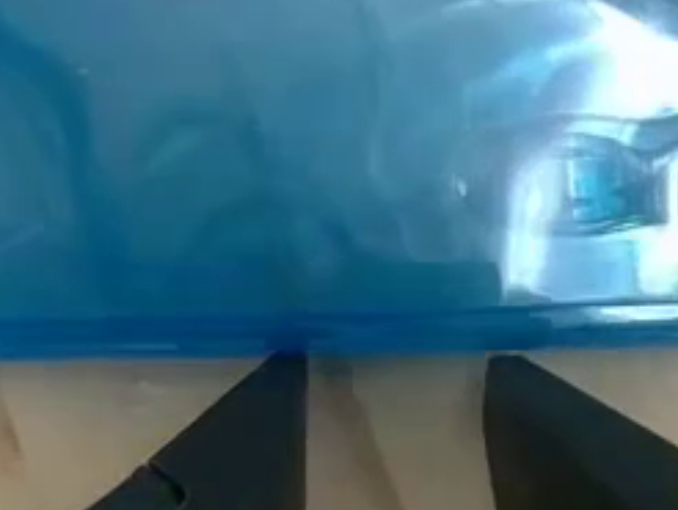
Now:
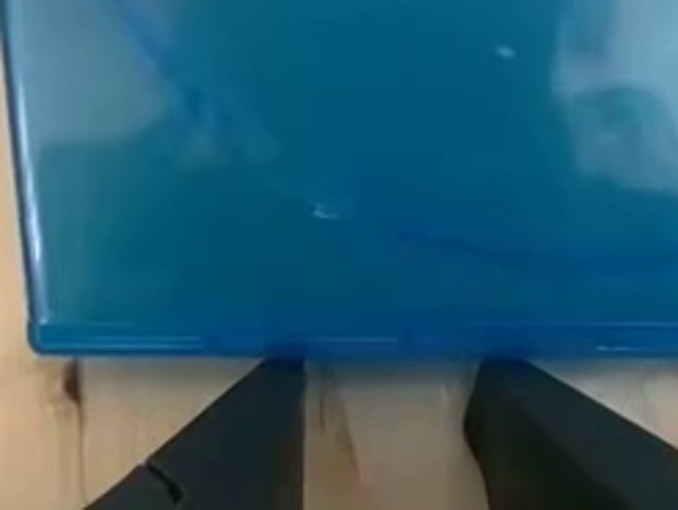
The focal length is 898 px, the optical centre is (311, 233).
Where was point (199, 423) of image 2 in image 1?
on the gripper
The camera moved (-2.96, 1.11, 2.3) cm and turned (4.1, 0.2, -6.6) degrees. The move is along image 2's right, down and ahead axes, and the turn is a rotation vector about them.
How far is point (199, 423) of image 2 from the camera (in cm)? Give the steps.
In image 1: it moves with the camera, so can't triangulate
Depth by eye ≈ 8.5 cm
